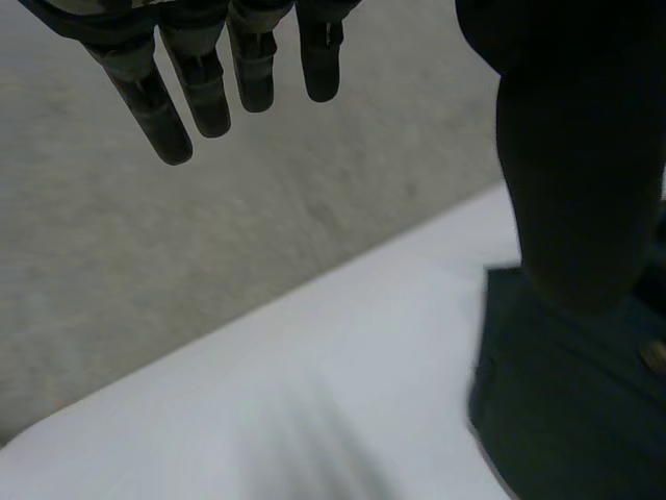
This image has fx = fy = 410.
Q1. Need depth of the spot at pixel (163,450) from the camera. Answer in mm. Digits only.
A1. 482

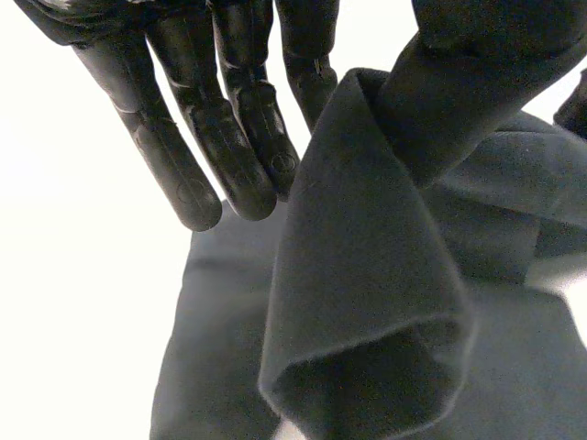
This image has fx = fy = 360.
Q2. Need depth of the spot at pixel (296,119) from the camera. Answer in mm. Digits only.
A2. 763

